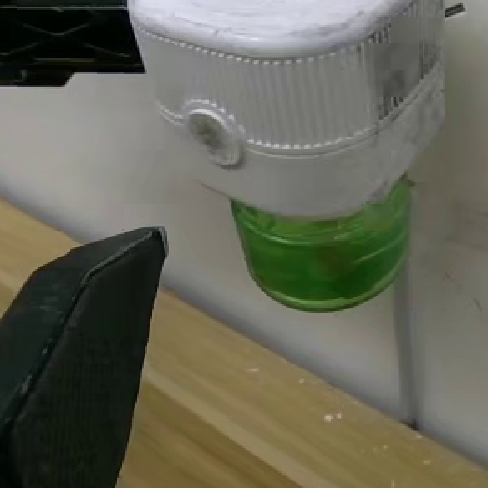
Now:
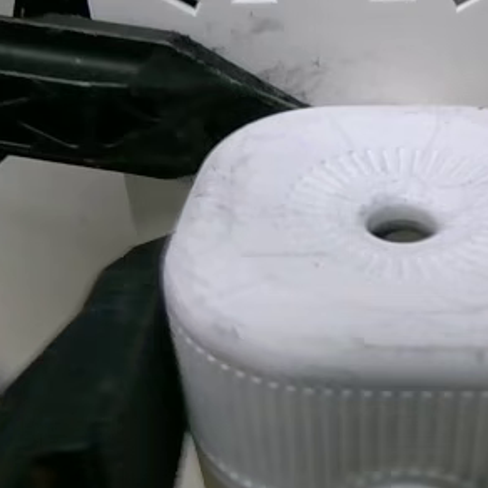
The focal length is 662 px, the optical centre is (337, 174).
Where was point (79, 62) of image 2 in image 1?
moved
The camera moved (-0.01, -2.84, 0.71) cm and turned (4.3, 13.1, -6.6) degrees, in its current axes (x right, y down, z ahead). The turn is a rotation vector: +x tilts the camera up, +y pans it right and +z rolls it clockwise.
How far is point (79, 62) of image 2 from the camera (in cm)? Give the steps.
Match in image 1: it moved, so can't triangulate
Estimated depth ≈ 10.8 cm
